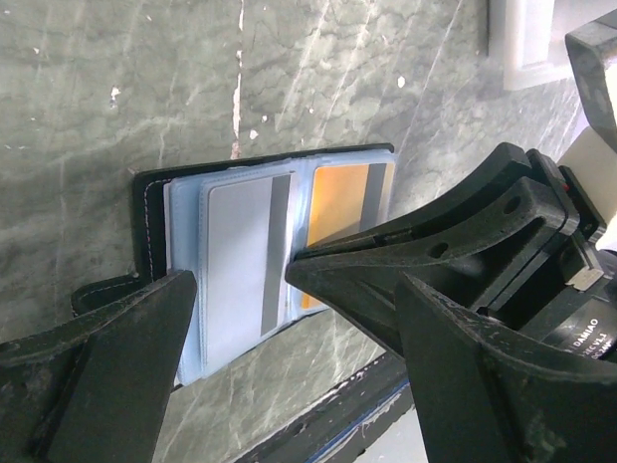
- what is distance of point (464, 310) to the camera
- Roughly 104 mm.
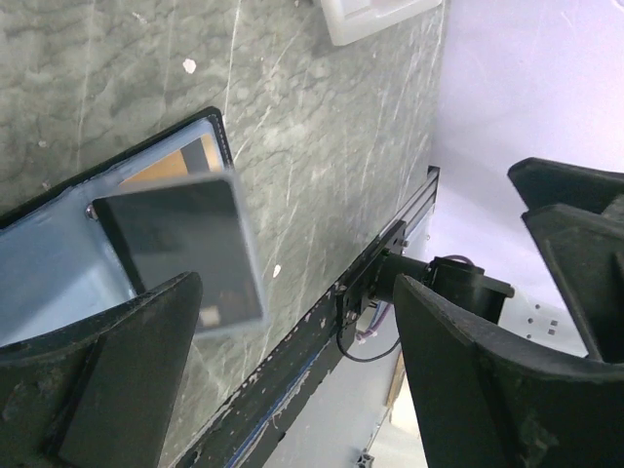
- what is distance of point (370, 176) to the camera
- Roughly 413 mm.
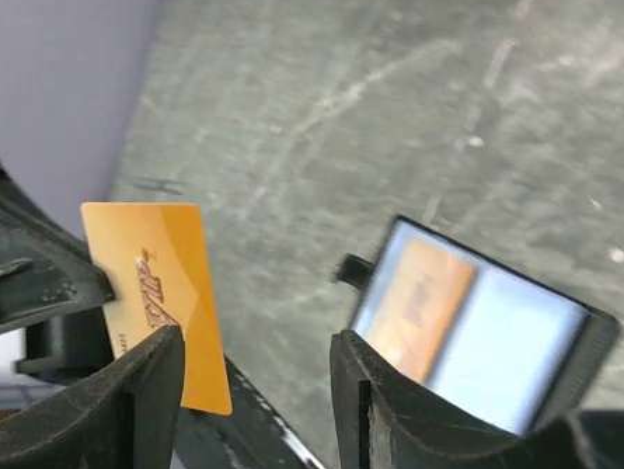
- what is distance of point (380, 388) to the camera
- Roughly 96 mm.
